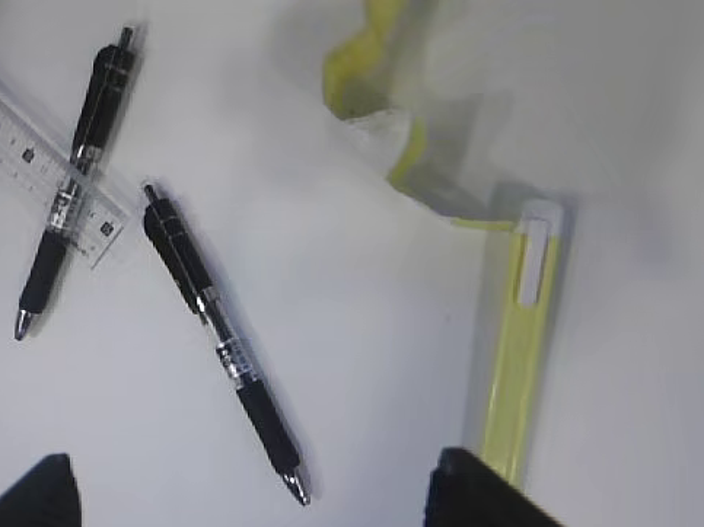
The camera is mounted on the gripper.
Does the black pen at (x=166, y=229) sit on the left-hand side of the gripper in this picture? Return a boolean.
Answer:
True
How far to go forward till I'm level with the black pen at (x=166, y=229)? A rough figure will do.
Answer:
About 19 cm.
